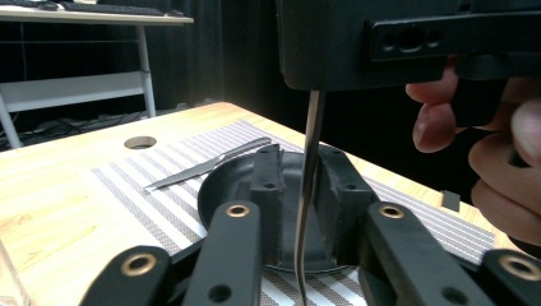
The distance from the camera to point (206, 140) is 18.9 inches.
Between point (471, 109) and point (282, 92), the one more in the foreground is point (471, 109).
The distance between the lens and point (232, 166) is 14.5 inches.
